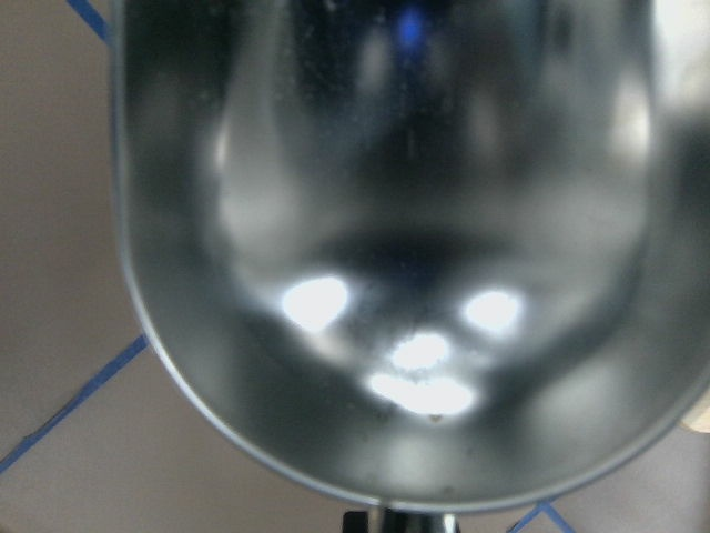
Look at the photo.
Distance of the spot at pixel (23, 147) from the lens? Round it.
around 13 inches
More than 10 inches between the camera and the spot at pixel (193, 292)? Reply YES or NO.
NO
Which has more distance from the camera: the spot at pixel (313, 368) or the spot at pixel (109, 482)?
the spot at pixel (109, 482)
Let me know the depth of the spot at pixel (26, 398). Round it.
around 15 inches
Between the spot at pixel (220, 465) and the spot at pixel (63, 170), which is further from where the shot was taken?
the spot at pixel (220, 465)
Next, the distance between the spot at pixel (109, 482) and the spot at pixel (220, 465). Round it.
around 3 inches
